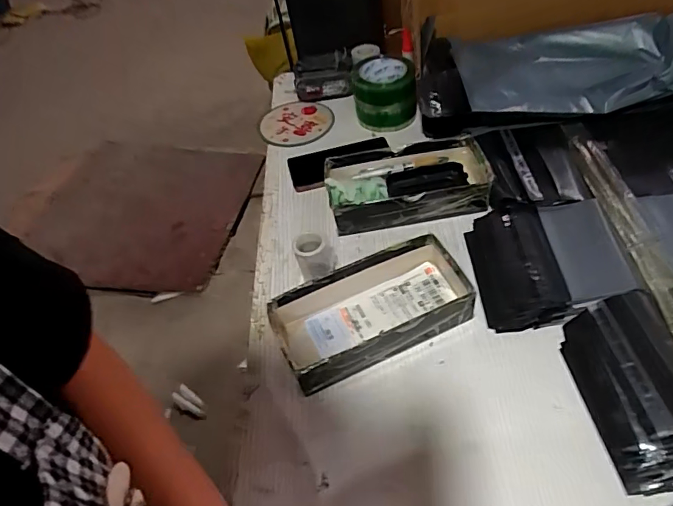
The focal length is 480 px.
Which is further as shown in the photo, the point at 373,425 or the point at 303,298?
the point at 303,298

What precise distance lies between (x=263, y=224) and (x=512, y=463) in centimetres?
44.9

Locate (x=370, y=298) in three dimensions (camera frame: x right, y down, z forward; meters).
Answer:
(0.042, 0.055, 0.585)

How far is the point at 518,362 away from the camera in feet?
1.666

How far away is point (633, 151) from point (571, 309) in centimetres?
39.4

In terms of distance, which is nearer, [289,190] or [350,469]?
[350,469]

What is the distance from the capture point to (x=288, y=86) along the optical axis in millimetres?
937

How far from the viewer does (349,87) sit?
0.863m

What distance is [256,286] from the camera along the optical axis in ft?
2.071

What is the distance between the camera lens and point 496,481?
17.38 inches

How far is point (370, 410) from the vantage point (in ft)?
1.660

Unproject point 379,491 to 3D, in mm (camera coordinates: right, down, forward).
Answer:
(41, 221, 457)

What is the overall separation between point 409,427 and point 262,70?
63.33 inches

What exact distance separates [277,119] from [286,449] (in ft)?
1.902

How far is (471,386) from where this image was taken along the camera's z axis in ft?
1.641

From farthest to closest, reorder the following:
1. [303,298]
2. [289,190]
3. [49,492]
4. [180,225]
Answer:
1. [180,225]
2. [289,190]
3. [303,298]
4. [49,492]

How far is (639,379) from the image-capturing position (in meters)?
0.443

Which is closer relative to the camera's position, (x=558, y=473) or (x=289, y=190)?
(x=558, y=473)

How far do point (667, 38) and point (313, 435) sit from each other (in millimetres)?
819

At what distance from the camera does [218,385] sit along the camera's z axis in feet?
4.765

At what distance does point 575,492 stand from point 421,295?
251 mm

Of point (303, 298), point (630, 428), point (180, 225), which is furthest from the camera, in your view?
point (180, 225)

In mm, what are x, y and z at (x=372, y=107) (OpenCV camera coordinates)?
(60, -243, 787)
